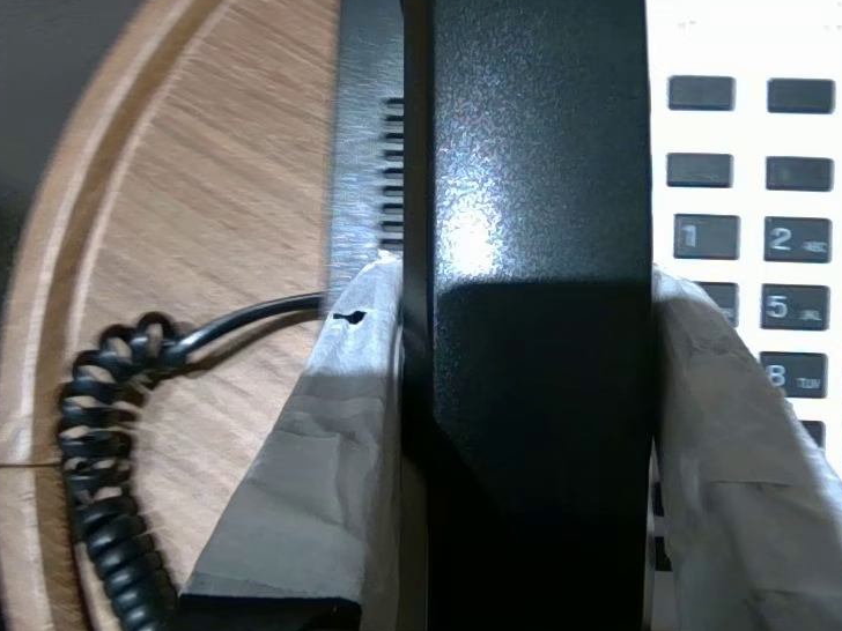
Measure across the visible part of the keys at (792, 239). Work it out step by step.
True span ≈ 1.5 cm
Endpoints: (764, 239), (830, 241)
Apparent span = √((830 - 764)² + (241 - 239)²) = 66 px
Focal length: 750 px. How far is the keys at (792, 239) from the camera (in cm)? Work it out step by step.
Depth = focal length · true span / apparent span = 750 · 1.5 / 66 = 17.0 cm
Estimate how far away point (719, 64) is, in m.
0.167
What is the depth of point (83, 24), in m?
0.427
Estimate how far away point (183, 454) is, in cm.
21.1
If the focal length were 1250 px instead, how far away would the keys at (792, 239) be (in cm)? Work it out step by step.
Depth = focal length · true span / apparent span = 1250 · 1.5 / 66 = 28.4 cm
